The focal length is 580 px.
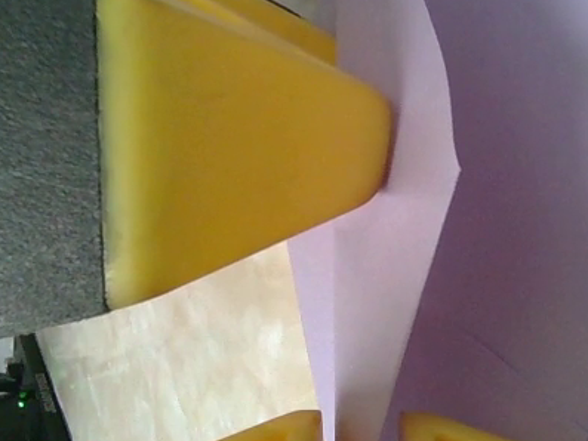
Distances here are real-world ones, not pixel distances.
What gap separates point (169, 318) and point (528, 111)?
0.166 metres

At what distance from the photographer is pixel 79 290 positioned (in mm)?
66

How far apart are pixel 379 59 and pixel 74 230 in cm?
5.4

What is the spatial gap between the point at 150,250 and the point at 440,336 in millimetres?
60

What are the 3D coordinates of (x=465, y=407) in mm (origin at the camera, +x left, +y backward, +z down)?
(-30, -100, 33)

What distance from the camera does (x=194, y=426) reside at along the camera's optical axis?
0.204m

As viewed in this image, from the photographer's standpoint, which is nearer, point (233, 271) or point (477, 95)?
point (477, 95)

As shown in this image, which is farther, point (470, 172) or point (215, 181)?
point (470, 172)

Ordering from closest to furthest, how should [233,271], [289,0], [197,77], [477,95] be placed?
[197,77], [477,95], [289,0], [233,271]

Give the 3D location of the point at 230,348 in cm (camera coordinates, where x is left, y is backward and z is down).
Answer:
(1.9, -17.9, 3.9)

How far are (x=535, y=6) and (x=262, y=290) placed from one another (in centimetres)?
10.2

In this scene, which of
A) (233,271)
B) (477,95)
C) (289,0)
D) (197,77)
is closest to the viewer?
(197,77)

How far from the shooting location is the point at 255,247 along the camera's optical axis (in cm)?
7.3

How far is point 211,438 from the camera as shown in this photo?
0.632 feet

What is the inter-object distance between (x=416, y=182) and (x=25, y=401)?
40.5cm

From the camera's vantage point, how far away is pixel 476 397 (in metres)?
0.098

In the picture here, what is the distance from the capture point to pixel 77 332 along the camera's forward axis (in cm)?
35.1

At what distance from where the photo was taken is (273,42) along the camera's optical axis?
6.9cm

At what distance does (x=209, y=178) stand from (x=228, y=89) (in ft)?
0.033

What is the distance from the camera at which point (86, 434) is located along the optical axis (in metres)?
0.338

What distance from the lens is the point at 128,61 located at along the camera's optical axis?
5.9 centimetres

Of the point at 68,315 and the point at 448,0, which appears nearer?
the point at 68,315

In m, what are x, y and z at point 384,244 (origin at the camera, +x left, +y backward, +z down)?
(-0.014, -0.088, 0.004)
